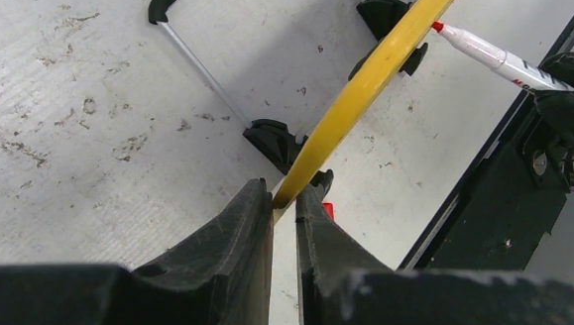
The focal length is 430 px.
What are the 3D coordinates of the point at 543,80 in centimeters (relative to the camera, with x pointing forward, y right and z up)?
(17.3, 10.7, 3.4)

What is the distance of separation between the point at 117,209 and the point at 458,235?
0.32 m

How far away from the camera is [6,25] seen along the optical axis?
21.9cm

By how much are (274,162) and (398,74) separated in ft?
0.49

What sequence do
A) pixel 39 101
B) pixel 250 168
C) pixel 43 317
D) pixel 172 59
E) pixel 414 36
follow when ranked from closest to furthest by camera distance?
pixel 43 317, pixel 414 36, pixel 39 101, pixel 172 59, pixel 250 168

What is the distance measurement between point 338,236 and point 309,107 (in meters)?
0.23

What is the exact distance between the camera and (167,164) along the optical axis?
0.27m

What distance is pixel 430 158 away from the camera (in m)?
0.40

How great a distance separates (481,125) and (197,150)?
30.9 centimetres

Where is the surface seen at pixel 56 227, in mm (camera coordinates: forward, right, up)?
(235, -125, -35)

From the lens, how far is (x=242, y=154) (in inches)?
11.55

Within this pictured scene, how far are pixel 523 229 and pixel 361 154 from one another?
0.26 metres

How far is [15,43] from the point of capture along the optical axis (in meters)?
0.22

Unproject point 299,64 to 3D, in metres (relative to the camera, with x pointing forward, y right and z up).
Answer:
(0.315, 0.010, 0.072)

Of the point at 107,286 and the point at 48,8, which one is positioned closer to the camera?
the point at 107,286

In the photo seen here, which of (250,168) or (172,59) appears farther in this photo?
(250,168)

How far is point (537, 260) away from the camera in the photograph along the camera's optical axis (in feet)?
1.65

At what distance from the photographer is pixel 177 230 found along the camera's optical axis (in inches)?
10.68

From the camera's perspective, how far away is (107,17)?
0.24 m

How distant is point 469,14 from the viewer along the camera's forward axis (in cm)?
42.4

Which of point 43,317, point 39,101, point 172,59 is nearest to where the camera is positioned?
point 43,317

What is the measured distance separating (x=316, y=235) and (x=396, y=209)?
297mm

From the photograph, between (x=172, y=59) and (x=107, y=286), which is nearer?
(x=107, y=286)
